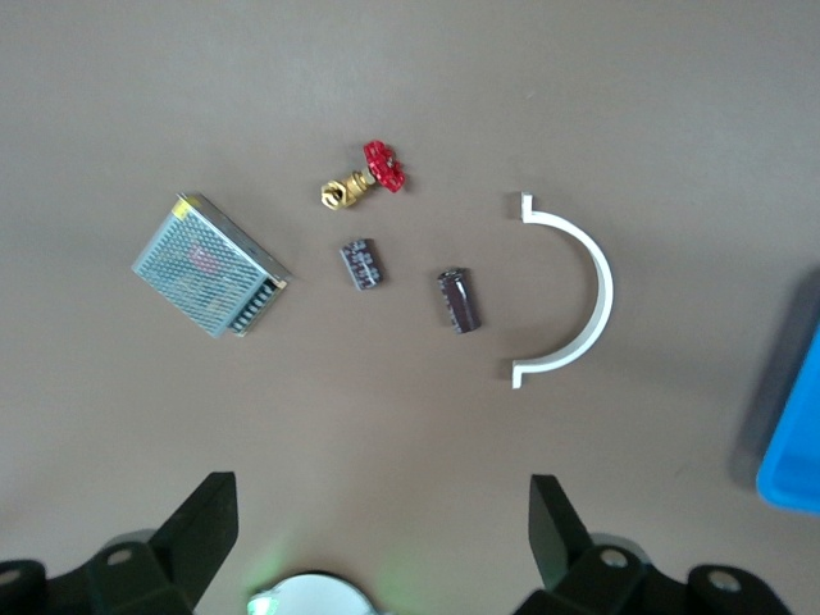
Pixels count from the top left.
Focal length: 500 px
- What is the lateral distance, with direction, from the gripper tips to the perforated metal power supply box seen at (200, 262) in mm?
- 208 millimeters to the left
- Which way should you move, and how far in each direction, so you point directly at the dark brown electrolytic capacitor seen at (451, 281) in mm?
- 47 millimeters to the right and 64 millimeters up
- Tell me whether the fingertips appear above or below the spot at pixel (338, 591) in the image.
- above
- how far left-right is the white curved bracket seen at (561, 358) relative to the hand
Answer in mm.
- 161 millimeters to the right
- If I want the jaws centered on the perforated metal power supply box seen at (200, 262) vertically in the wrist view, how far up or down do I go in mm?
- 84 millimeters up
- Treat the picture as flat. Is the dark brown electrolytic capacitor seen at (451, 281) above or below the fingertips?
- above
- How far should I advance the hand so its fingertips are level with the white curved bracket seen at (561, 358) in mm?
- about 343 millimeters
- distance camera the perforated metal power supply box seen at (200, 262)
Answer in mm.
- about 505 millimeters
